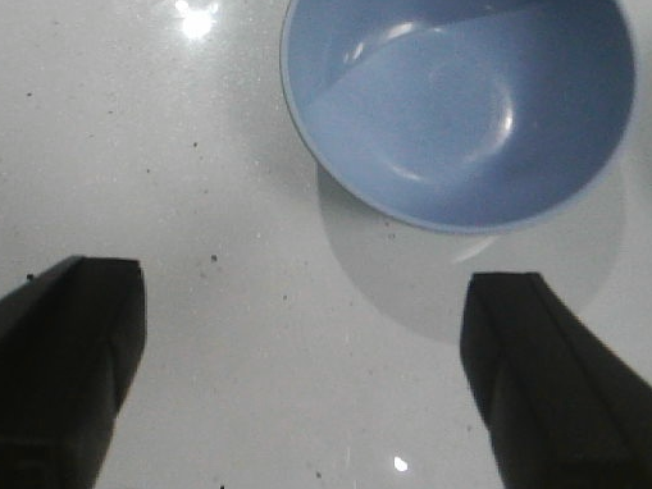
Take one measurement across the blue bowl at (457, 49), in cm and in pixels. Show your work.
Physical span ≈ 13.2 cm
Opposite edges: (291, 4), (622, 131)
Apparent span = √((622 - 291)² + (131 - 4)²) = 355 px
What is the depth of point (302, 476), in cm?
24.8
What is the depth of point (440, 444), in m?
0.25
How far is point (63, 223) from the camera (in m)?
0.28
